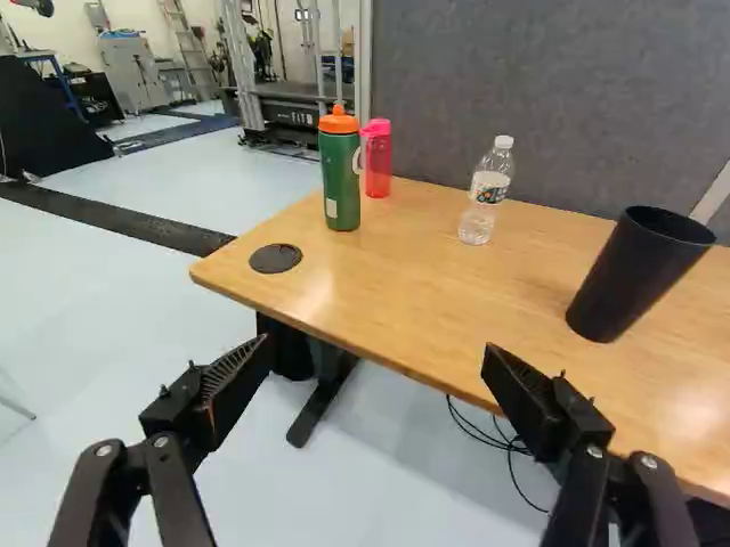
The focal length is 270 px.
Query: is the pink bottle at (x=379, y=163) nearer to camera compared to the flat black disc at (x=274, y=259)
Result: No.
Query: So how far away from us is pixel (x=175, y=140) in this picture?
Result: Approx. 356.1 cm.
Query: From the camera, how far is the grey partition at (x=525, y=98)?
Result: Approx. 61.7 cm.
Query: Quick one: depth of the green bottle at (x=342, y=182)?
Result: Approx. 50.3 cm.
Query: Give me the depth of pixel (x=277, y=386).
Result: Approx. 104.8 cm.
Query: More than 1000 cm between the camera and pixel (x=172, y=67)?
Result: No.
